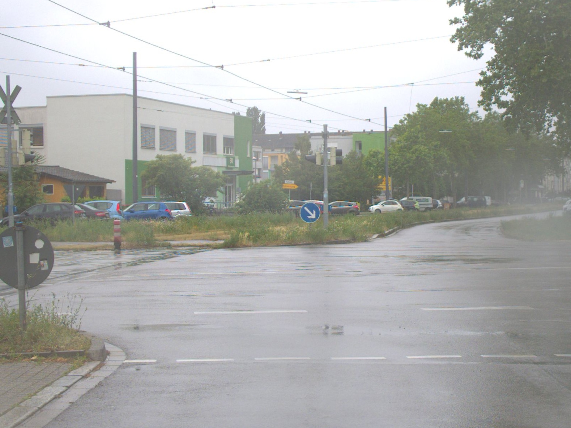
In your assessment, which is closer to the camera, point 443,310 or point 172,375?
point 172,375

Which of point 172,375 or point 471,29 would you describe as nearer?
point 172,375

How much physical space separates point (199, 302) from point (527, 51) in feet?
126

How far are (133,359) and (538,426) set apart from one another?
4.39 meters

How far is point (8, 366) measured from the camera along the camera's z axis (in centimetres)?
1054

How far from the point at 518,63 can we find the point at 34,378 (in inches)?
1754

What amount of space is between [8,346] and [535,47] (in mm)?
41024

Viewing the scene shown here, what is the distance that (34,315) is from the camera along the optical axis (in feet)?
38.3

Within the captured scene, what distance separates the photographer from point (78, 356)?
1081 centimetres

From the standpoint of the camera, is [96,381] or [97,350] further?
[97,350]

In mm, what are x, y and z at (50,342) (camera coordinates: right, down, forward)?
(-2137, 1163, 11286)

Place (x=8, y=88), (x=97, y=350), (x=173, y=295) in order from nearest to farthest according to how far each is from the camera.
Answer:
(x=97, y=350) < (x=173, y=295) < (x=8, y=88)

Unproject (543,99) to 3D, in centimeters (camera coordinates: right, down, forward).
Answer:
(1161, -512, 5562)

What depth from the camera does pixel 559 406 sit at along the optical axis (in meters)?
8.94

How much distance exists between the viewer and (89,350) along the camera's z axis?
36.3ft

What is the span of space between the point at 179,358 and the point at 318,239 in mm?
24129

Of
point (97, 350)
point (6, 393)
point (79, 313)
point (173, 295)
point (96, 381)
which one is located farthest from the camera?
point (173, 295)

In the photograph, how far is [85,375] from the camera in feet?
34.1

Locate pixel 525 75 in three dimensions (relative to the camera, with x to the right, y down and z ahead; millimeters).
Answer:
(10074, -5773, 51809)

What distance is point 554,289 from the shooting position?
19061 mm

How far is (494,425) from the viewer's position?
8.13m

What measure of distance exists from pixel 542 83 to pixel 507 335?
44.2 meters

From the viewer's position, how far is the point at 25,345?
11.2 meters
